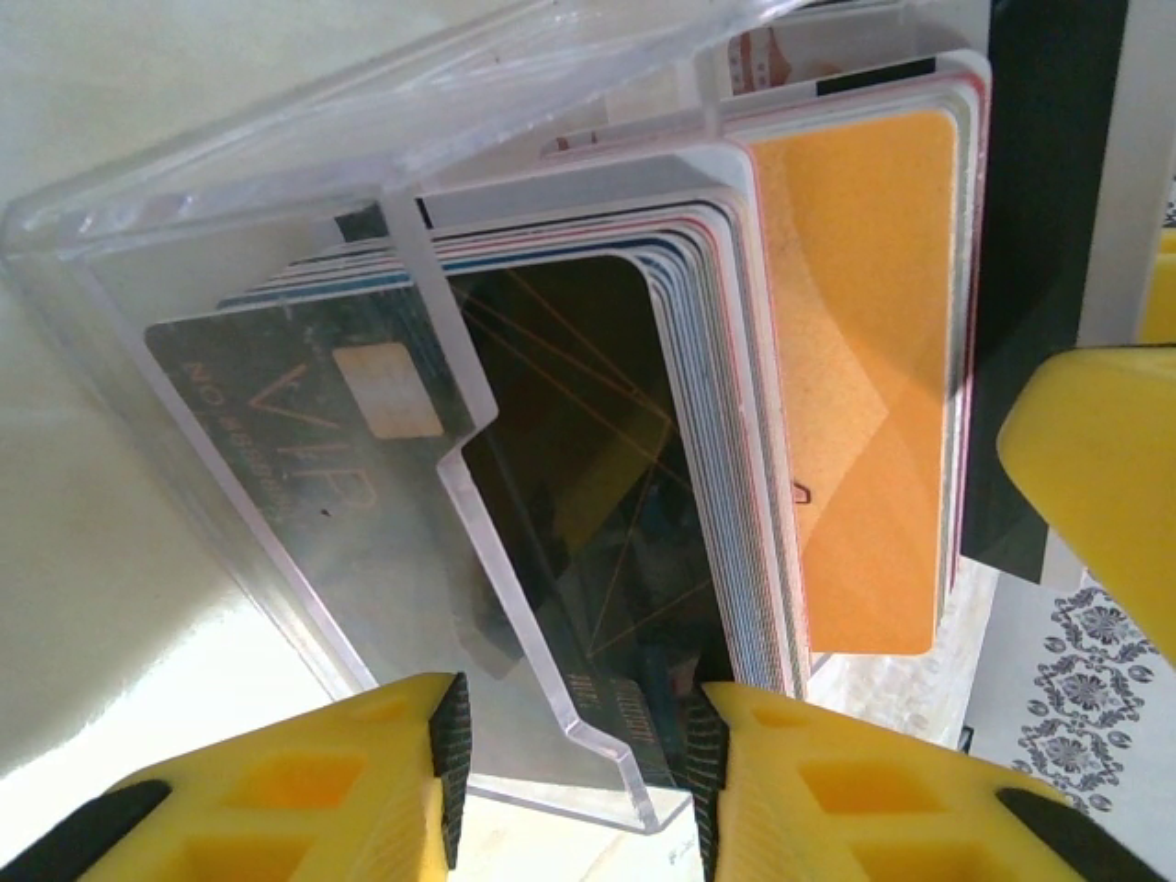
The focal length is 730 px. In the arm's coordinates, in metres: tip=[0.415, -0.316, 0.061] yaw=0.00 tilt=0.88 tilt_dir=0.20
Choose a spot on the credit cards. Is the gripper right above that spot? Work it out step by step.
Credit cards: at (864, 368)
Where the gripper would land: (579, 709)
Error right in the image ≈ 0.031 m
Error up in the image ≈ 0.043 m
Image right, in the arm's axes = (cos(yaw), sin(yaw)) = (cos(0.00), sin(0.00)) = (1.000, 0.000)
Image up, in the arm's axes = (-sin(yaw), cos(yaw)) = (0.000, 1.000)
Move = error right × image right + error up × image up = 0.031 × (1.000, 0.000) + 0.043 × (0.000, 1.000) = (0.031, 0.043) m
Goal = tip + move = (0.415, -0.316) + (0.031, 0.043) = (0.446, -0.273) m
Distance to move = √(0.031² + 0.043²) = 0.053 m
Lined up (within 0.02 m)? 0.053 ≥ 0.02, so no
